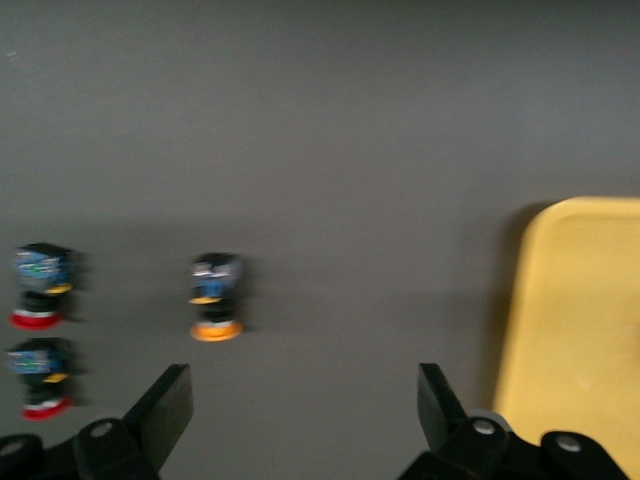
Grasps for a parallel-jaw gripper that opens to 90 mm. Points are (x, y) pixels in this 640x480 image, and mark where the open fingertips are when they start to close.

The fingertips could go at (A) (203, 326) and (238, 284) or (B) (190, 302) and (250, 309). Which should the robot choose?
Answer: B

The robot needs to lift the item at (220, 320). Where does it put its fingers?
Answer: [[184, 293], [252, 293]]

